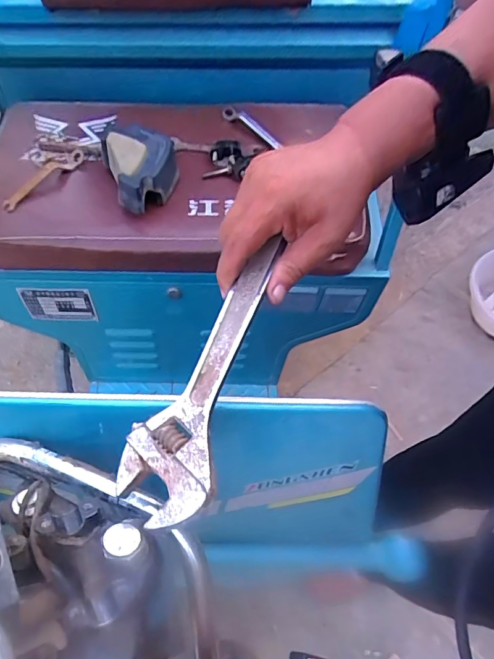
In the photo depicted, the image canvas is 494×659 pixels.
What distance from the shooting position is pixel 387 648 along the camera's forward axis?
891 millimetres

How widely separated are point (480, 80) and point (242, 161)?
437 mm

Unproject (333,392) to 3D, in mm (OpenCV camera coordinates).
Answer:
(245, 199, 1267)

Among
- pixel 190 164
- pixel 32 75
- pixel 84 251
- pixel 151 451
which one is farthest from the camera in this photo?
pixel 32 75

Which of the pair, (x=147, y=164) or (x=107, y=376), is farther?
(x=107, y=376)

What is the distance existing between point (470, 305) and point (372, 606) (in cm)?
97.6

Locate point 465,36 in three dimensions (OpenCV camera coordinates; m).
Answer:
(0.140, -0.181, 0.356)

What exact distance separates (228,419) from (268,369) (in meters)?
0.581

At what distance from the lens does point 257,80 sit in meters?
0.845

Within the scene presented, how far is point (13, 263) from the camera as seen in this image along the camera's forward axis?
0.683 metres

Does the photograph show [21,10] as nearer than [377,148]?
No

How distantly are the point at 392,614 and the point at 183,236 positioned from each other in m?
0.955

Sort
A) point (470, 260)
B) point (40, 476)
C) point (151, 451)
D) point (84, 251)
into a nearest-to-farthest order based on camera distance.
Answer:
1. point (151, 451)
2. point (40, 476)
3. point (84, 251)
4. point (470, 260)

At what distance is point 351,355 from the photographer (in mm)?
1339

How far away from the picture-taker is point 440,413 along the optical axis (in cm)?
126.5

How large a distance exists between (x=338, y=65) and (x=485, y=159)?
52.7 cm

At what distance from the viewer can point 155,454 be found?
29.3 centimetres

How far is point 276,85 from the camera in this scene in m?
0.851

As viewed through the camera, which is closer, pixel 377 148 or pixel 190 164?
pixel 377 148

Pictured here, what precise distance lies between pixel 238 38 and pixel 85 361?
0.604 meters

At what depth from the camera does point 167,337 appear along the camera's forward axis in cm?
83.2

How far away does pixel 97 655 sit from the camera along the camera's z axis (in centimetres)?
22.8

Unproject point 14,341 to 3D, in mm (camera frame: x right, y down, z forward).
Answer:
(-727, 48, 1292)
